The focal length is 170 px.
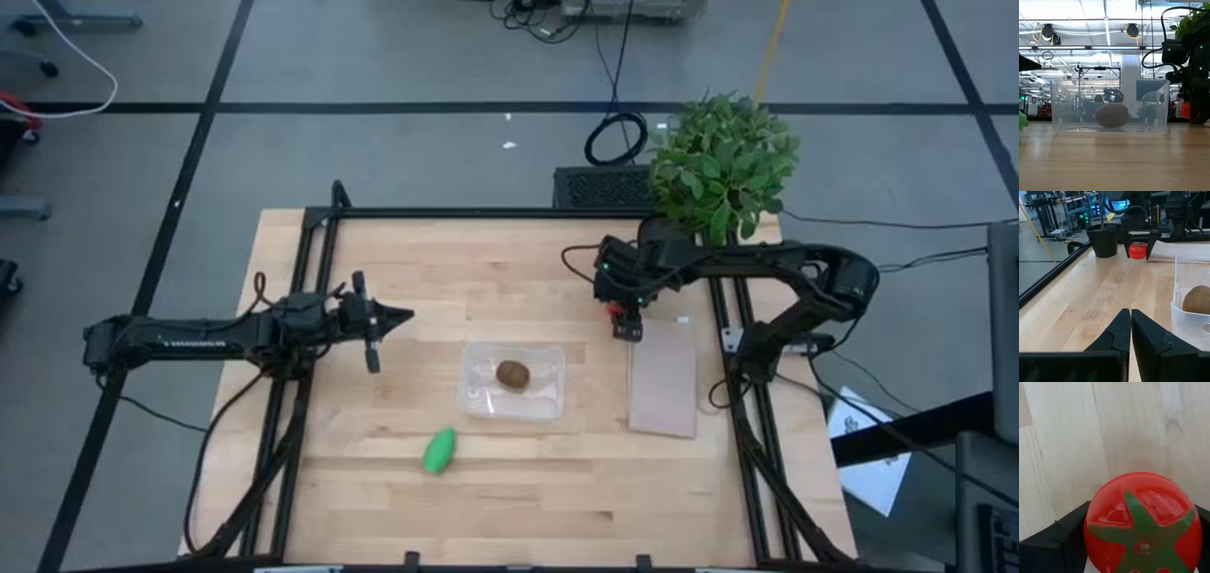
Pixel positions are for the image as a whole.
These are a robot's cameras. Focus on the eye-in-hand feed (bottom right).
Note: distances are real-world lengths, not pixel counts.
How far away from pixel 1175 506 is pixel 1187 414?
0.08m

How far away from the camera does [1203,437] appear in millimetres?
125

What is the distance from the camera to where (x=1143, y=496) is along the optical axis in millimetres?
69

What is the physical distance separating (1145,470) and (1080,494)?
5.2 centimetres

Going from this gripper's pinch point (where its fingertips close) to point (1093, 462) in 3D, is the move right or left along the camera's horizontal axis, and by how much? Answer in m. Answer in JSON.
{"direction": "left", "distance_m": 0.030}

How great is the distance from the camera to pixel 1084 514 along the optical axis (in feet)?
0.28

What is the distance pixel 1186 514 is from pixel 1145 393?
91mm

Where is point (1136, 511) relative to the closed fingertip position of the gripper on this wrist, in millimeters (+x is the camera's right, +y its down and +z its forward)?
(-5, -5, -41)

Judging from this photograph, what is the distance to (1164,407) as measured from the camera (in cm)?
12.2

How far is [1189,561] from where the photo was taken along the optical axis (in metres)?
0.07

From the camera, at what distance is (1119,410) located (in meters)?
0.12

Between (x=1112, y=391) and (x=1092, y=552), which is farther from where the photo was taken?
(x=1112, y=391)

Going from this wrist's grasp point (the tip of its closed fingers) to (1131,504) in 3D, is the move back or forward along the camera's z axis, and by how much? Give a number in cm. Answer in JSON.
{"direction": "back", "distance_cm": 4.0}

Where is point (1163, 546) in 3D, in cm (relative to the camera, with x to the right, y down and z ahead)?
(1.9, 2.6, 6.5)

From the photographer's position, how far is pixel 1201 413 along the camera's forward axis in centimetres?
12.2

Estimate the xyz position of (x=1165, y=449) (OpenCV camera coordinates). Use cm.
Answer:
(3.8, -2.1, 12.6)

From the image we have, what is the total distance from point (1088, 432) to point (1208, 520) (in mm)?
94

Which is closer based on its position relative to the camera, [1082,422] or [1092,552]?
[1092,552]

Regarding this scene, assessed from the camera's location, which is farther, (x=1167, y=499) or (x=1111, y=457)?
(x=1111, y=457)

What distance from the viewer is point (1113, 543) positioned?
67 mm

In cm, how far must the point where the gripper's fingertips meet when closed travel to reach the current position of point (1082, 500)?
4.4

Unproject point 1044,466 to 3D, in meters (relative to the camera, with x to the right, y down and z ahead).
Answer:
(-0.051, -0.008, 0.128)

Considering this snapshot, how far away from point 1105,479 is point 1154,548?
0.238 ft

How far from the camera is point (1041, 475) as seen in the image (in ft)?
0.42

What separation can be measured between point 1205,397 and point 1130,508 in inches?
4.17
